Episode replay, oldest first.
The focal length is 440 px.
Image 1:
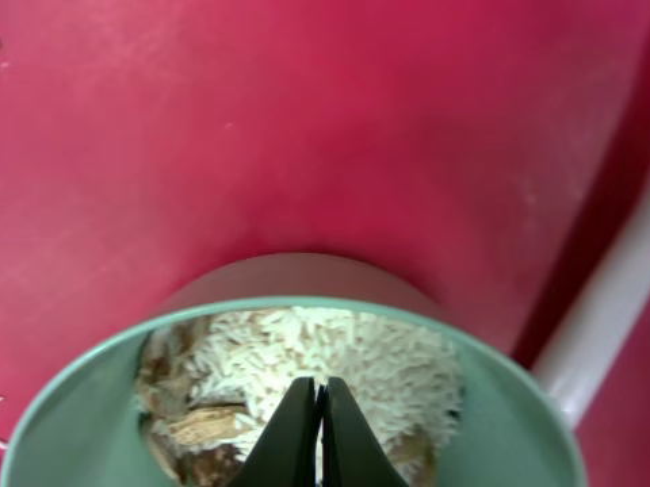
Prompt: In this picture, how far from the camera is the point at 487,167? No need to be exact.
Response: 110 mm

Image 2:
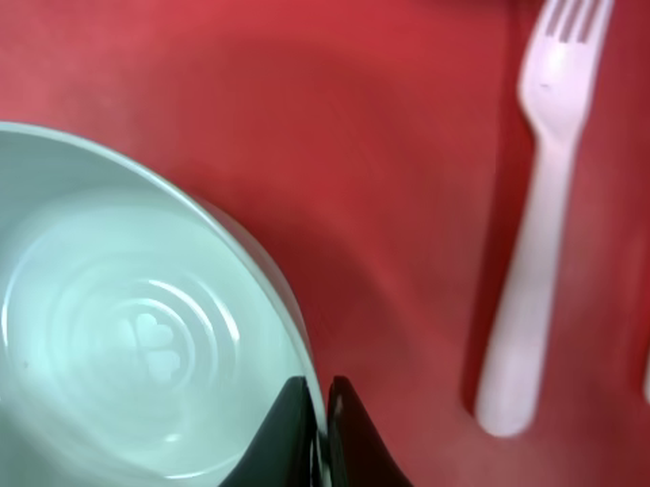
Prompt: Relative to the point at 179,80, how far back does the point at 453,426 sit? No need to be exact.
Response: 27 mm

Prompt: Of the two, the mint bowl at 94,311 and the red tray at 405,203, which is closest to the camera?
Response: the mint bowl

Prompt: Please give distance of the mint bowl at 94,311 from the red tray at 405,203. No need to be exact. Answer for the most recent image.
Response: 101 mm

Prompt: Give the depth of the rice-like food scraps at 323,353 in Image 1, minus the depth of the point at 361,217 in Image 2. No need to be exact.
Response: -30 mm

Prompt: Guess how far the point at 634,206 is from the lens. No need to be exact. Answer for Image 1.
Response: 110 mm

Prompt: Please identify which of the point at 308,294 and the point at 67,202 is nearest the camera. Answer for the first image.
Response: the point at 308,294

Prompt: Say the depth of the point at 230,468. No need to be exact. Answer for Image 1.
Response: 126 mm

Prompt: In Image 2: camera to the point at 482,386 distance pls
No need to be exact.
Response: 155 mm

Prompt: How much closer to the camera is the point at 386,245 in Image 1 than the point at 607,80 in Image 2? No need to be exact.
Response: 35 mm

